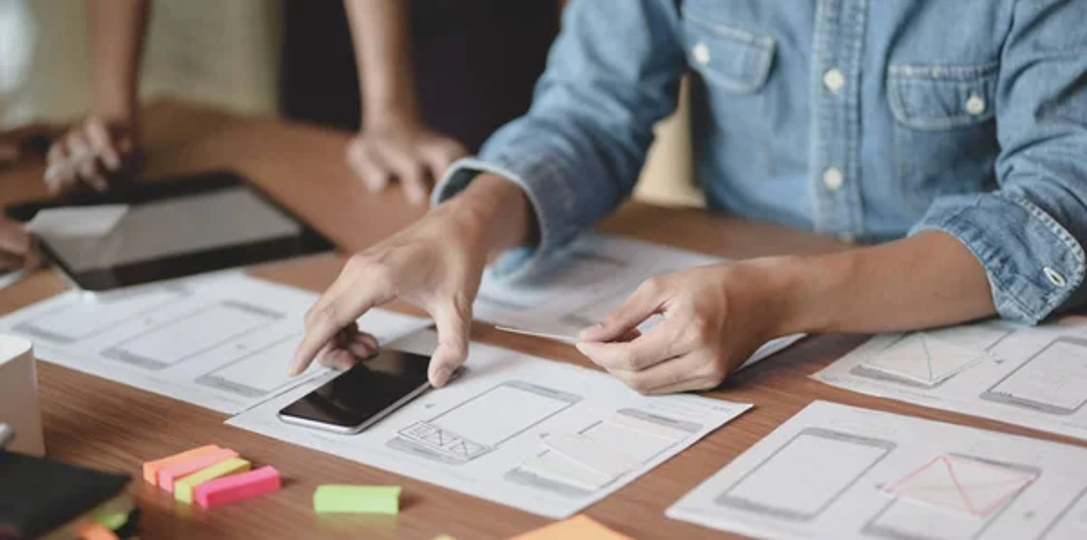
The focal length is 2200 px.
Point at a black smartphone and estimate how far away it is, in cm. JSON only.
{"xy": [361, 394], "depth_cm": 141.2}
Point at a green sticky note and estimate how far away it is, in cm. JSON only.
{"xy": [357, 499], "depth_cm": 127.1}
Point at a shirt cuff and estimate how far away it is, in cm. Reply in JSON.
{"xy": [1013, 250], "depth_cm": 149.1}
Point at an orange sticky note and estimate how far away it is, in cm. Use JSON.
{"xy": [191, 466], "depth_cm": 130.9}
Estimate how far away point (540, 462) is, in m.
1.32
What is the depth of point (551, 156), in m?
1.70
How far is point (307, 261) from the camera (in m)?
1.70
